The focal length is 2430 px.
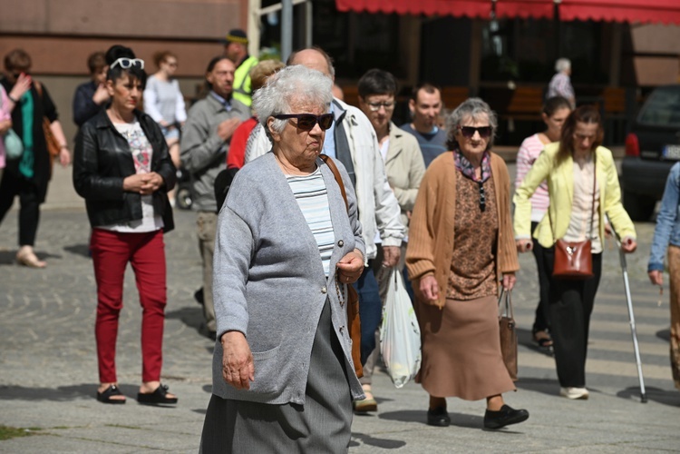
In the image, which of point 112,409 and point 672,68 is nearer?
point 112,409

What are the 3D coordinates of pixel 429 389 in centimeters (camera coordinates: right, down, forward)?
(49, 88, 1327)

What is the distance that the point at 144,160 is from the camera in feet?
46.0

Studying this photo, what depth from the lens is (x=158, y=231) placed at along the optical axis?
13938 millimetres

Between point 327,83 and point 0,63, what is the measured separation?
25757 millimetres

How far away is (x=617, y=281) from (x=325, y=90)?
1545 centimetres

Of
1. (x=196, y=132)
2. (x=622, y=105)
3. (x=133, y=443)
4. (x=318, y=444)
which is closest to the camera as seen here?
(x=318, y=444)

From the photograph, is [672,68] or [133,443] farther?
[672,68]

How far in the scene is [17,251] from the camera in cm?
2470

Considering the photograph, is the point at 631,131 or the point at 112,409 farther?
the point at 631,131

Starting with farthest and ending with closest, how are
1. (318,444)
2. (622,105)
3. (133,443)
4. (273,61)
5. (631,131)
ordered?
(622,105) > (631,131) > (273,61) > (133,443) > (318,444)

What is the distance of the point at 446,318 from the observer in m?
13.4

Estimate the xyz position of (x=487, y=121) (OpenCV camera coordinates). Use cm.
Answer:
(80, -58, 1325)

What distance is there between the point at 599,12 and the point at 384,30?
6.28m

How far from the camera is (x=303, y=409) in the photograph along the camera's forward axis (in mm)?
8482

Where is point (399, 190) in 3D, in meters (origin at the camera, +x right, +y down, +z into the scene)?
(0.38, -0.24, 15.64)

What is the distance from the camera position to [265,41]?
41.1 metres

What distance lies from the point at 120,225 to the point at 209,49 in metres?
23.0

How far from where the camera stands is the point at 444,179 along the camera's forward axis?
13.2 meters

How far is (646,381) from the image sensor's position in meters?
16.5

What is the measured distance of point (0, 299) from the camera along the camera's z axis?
2011 cm

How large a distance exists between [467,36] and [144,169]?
3193 centimetres

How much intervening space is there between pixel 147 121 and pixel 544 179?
2.81m
